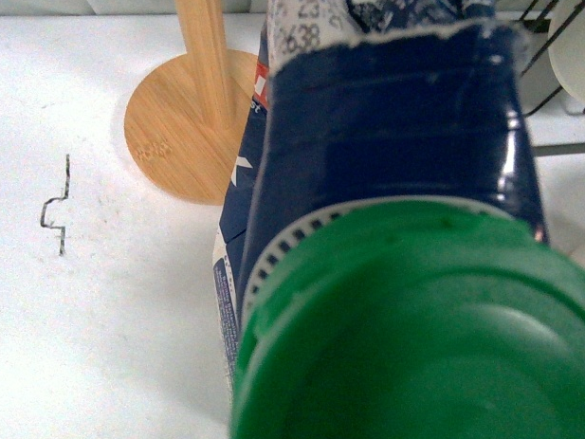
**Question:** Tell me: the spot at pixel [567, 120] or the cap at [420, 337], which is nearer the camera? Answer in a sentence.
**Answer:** Comparing the spot at pixel [567, 120] with the cap at [420, 337], the nearer to the camera is the cap at [420, 337].

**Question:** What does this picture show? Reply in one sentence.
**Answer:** A dark blue package with a round green part, perhaps its cap, is seen very close up above a white surface, with a round wooden base and post behind it.

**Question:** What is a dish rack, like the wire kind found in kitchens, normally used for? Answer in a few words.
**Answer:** Drying washed dishes

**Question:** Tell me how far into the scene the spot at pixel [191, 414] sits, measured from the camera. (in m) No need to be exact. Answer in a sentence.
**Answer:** Looking through the camera, the spot at pixel [191, 414] is about 0.20 m away.

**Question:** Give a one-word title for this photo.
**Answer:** Packaging

